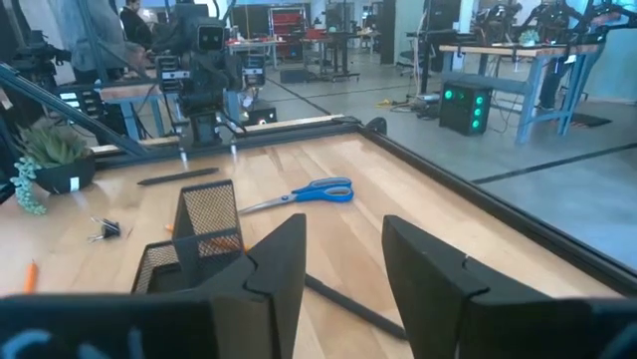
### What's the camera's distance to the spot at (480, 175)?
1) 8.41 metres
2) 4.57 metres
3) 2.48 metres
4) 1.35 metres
3

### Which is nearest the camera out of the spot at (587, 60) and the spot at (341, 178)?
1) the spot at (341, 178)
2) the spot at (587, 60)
1

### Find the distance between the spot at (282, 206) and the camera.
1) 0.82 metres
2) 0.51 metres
2

